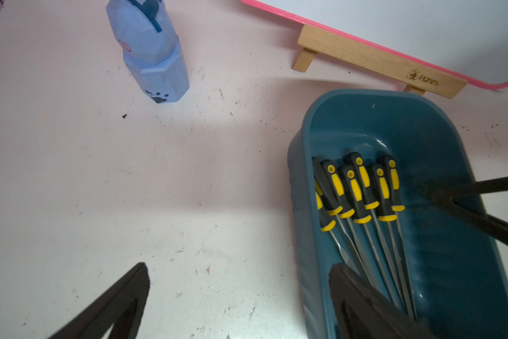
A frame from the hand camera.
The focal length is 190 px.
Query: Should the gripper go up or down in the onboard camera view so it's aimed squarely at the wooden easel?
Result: up
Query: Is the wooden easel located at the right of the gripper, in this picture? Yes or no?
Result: Yes.
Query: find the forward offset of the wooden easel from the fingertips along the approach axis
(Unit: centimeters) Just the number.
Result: 16.5
